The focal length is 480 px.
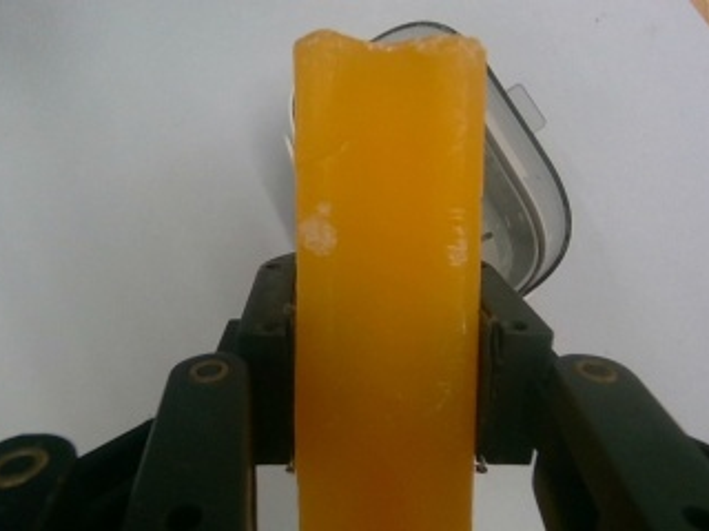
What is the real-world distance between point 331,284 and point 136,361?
174 millimetres

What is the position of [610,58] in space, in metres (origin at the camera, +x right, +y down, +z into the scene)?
(0.139, -0.113, 0.268)

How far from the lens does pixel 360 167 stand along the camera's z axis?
76 mm

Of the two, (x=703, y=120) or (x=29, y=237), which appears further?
(x=703, y=120)

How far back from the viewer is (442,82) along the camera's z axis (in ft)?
0.243

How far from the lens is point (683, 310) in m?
0.238

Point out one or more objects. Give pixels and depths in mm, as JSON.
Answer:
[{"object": "dish", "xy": [523, 189], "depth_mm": 201}, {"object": "orange block", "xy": [388, 275], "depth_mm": 77}]

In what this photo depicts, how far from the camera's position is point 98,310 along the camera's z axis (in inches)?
8.67

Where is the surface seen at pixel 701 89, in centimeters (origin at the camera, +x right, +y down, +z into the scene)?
(18.7, -9.5, 26.7)

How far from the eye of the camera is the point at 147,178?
0.236m

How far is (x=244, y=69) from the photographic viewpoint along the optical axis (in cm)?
25.3

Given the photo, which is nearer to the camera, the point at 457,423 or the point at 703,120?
the point at 457,423

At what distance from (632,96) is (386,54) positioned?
0.805ft

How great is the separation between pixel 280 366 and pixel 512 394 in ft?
0.122

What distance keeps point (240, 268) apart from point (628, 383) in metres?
0.185

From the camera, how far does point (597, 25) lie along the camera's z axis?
27.2 centimetres

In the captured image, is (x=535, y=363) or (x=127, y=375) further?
(x=127, y=375)

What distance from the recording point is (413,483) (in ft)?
0.260
